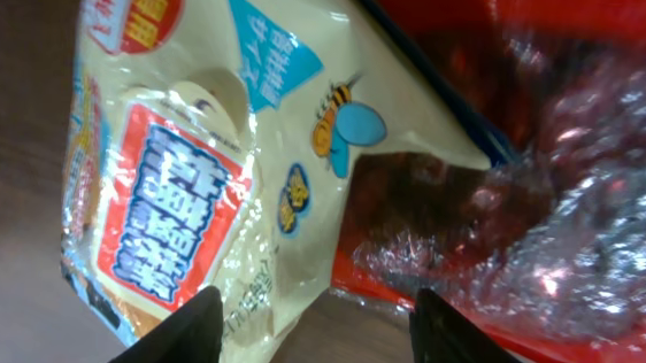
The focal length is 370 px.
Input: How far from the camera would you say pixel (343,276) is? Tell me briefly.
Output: Roughly 14.5 cm.
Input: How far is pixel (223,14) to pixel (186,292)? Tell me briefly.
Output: Around 10.3 cm, point to point.
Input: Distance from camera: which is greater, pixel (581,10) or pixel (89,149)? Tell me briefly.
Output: I think pixel (89,149).
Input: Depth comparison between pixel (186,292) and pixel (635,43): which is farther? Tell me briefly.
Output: That would be pixel (186,292).
